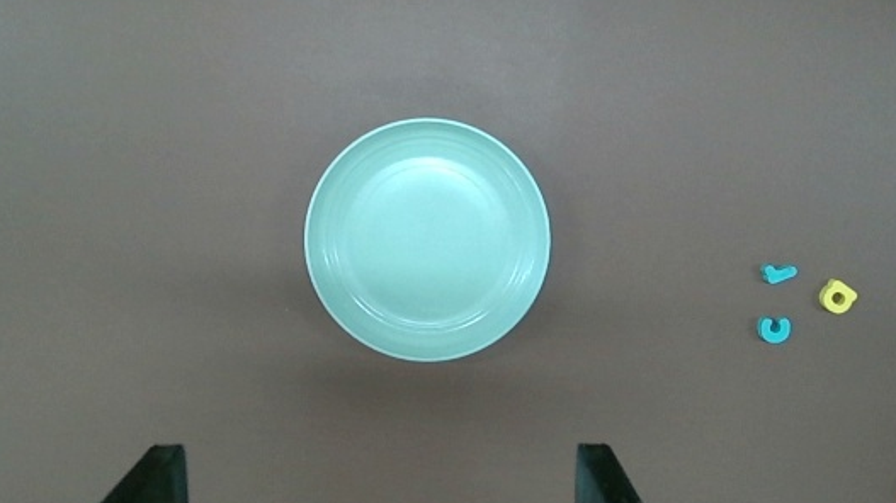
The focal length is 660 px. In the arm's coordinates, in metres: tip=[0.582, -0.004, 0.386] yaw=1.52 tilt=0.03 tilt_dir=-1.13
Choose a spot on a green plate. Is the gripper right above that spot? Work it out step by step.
Green plate: pixel (425, 240)
Going straight down, the gripper lands at: (426, 236)
Error right in the image: about 0.000 m
Error up in the image: about -0.003 m
Image right, in the arm's axes = (cos(yaw), sin(yaw)) = (cos(1.52), sin(1.52)) = (0.051, 0.999)
Image up, in the arm's axes = (-sin(yaw), cos(yaw)) = (-0.999, 0.051)
Move = error right * image right + error up * image up = 0.000 * (0.051, 0.999) + (-0.003) * (-0.999, 0.051) = (0.003, 0.000) m
New position = tip + move = (0.582, -0.004) + (0.003, 0.000) = (0.585, -0.004) m
Length of the move = sqrt(0.003^2 + 0.000^2) = 0.003 m
Lined up (within 0.02 m)? 0.003 < 0.02, so yes
